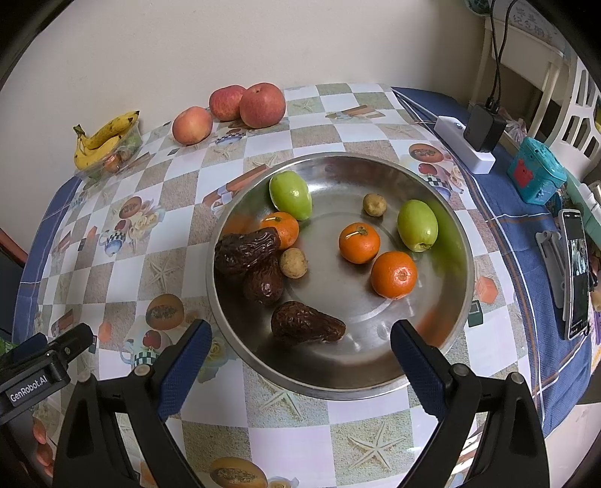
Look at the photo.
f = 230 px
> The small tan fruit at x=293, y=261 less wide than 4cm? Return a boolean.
True
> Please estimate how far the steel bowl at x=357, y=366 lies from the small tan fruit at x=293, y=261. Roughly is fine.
10cm
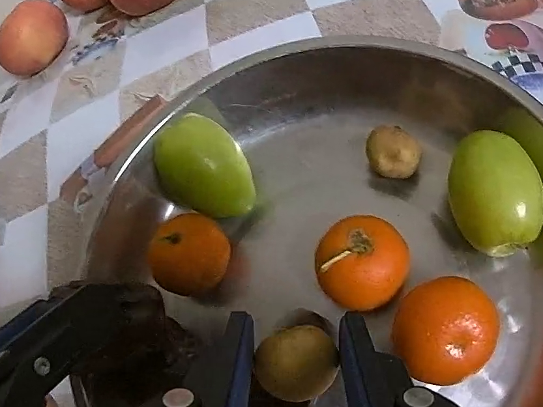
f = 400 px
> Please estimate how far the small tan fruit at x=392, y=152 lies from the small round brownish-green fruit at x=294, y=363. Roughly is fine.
10cm
